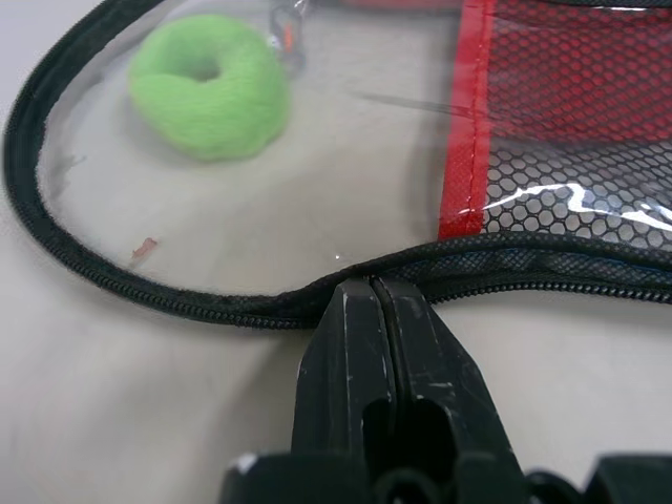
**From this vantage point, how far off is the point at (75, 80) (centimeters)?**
Estimated at 14.1 centimeters.

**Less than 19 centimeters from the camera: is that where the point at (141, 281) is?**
Yep

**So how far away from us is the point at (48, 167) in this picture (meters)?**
0.128 meters.

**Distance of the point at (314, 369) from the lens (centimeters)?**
The camera is 6.8 centimeters from the point at (314, 369).

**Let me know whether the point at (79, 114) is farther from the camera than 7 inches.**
Nope

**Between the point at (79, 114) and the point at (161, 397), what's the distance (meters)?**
I get 0.101 meters.

